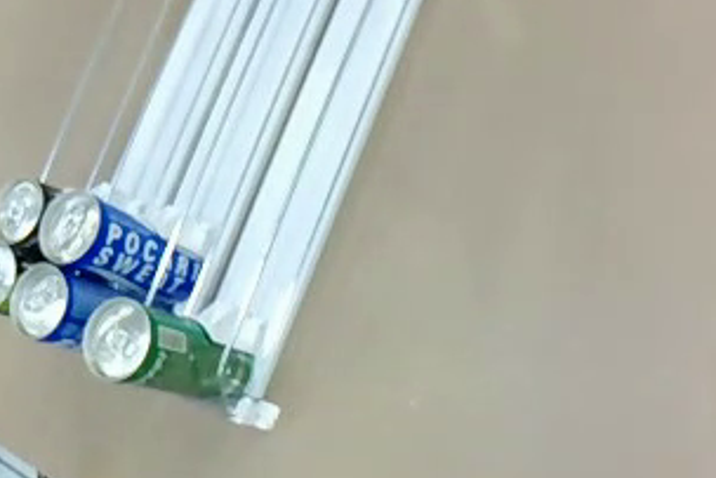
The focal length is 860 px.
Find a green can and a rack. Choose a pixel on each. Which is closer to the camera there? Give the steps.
Green can: pixel (133, 342), depth ≈ 51.2 cm
Rack: pixel (243, 147), depth ≈ 66.8 cm
Compare the depths: 51.2 < 66.8
Closer to the camera: green can
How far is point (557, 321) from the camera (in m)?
0.538
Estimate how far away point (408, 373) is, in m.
0.579
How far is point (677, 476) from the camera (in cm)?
48.5
